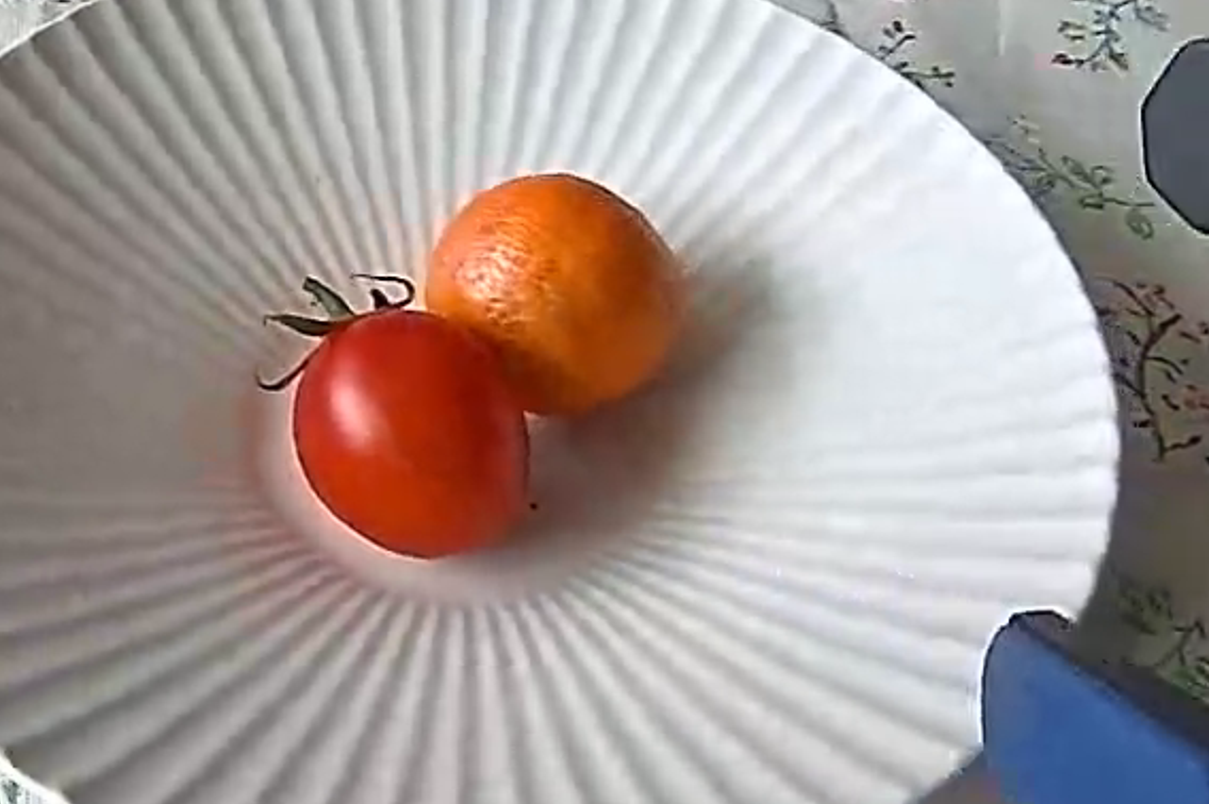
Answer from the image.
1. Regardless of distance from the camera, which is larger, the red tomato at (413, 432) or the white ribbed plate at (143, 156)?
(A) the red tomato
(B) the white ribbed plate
(B)
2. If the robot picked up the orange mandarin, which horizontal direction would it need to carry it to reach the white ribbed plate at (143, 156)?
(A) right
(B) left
(B)
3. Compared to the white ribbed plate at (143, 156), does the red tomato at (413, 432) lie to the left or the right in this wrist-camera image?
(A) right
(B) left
(A)
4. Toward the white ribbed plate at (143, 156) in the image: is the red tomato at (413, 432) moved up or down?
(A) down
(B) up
(B)
